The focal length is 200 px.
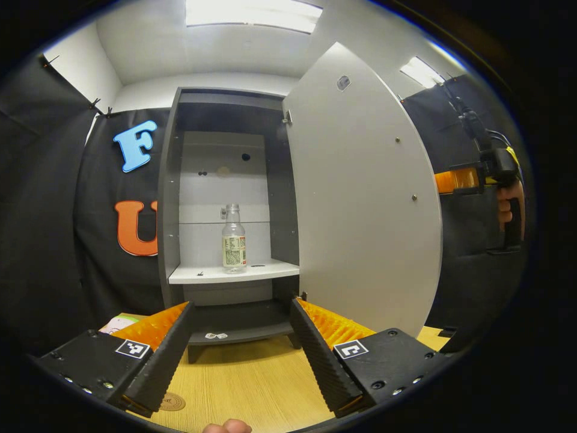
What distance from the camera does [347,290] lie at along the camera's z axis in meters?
0.340

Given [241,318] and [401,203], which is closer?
[401,203]

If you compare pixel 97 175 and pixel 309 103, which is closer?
pixel 309 103

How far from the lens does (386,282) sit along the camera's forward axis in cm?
26.5

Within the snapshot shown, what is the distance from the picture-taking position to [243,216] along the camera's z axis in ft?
2.284

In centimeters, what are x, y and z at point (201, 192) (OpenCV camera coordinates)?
(-30.9, -9.8, 63.0)

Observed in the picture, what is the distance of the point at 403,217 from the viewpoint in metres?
0.248

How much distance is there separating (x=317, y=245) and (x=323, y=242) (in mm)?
26

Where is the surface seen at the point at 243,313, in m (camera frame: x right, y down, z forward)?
(-0.135, 0.366, 0.554)

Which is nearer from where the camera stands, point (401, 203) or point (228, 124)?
point (401, 203)

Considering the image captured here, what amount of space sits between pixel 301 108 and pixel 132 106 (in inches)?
61.24

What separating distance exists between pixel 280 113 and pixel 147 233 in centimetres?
76.8

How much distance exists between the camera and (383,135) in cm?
26.1

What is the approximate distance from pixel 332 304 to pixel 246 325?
27.1cm

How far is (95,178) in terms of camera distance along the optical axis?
561mm

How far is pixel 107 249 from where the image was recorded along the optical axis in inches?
22.32

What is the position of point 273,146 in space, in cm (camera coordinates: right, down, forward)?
(-4.3, -28.4, 64.8)

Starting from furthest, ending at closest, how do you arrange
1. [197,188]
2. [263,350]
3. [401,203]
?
[197,188]
[263,350]
[401,203]

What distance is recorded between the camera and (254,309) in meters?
0.588

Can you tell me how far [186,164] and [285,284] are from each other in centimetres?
59.2

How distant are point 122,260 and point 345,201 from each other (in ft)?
2.986

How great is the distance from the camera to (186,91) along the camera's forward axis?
40.3 centimetres

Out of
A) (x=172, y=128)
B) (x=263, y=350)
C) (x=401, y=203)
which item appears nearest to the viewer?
(x=401, y=203)
